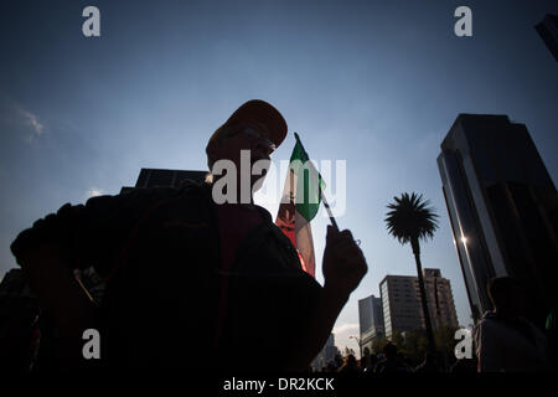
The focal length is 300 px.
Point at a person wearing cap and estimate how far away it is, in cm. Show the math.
Pixel: (190, 272)
Endpoints: (26, 274), (366, 264)
Span in pixels = √((366 − 26)² + (274 − 264)²) = 340 px
Actual span ≈ 85.0 cm
Distance from the camera = focal length × actual span ÷ span in pixels = 300 × 85.0 ÷ 340 = 75.0 cm
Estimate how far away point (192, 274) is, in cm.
72.6
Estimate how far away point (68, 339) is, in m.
0.633
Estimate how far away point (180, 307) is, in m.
0.691
